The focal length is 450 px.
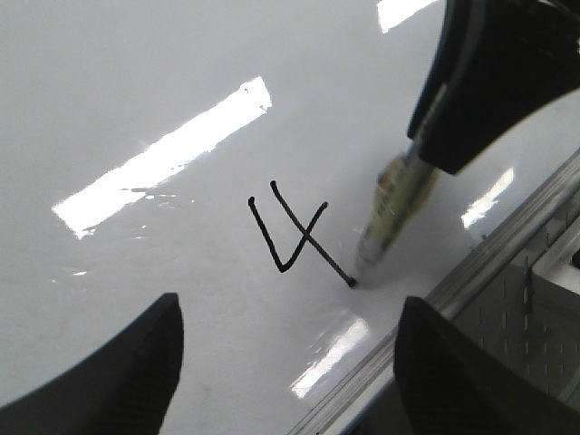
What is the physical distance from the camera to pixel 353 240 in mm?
275

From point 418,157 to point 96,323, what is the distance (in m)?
0.180

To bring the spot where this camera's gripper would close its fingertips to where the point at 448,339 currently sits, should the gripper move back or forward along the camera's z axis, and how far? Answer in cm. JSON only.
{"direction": "back", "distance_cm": 2.6}

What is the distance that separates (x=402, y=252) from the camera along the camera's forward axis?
28.0 centimetres

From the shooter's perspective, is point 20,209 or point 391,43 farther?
point 391,43

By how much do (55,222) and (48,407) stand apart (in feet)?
0.658

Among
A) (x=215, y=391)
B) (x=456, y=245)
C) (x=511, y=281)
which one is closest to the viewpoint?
(x=215, y=391)

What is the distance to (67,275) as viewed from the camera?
233 millimetres

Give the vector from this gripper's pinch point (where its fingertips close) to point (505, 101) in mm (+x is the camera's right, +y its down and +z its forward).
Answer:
(88, -73, 67)

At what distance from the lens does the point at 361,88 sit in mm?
323

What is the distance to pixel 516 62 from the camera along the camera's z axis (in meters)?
0.173

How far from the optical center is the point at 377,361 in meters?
0.249

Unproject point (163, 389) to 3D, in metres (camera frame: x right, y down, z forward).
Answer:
(-0.028, 0.042, 0.099)

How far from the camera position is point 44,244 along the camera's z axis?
0.236 metres

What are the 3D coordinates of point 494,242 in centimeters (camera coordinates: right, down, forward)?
(13.4, 2.8, 29.5)

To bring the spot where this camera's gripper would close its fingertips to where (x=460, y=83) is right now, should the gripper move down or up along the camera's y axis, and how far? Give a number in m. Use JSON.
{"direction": "up", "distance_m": 0.081}

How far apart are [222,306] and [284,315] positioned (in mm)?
34

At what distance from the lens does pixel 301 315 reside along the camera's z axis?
251mm

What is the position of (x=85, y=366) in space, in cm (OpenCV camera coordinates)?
(-3.5, 2.8, 7.6)

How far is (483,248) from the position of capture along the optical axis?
0.292 metres

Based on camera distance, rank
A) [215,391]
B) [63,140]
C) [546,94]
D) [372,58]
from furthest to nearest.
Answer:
[372,58] > [63,140] > [215,391] > [546,94]

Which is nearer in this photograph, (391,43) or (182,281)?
(182,281)

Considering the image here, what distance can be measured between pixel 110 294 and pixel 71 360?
0.114 feet

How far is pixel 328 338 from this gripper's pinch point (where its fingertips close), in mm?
142

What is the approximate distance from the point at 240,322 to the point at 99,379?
0.174 metres

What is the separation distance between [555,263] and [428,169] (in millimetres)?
336

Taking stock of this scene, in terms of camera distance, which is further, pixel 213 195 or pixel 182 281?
pixel 213 195
